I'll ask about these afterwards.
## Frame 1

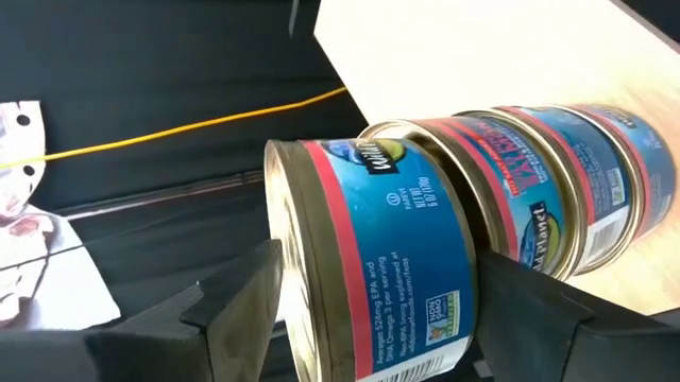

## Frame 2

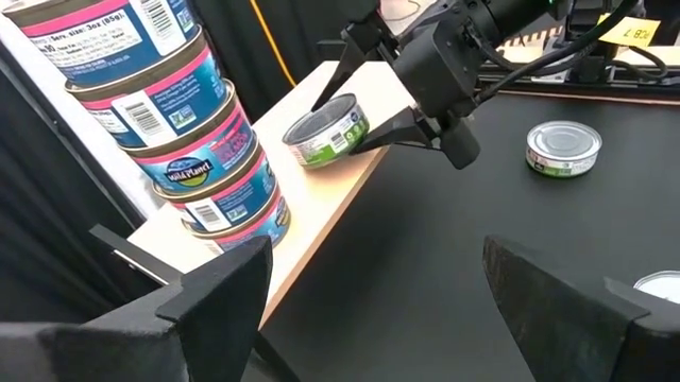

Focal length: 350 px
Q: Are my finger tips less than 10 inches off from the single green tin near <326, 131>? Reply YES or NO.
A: YES
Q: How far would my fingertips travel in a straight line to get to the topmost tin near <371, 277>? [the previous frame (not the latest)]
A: 0.9 inches
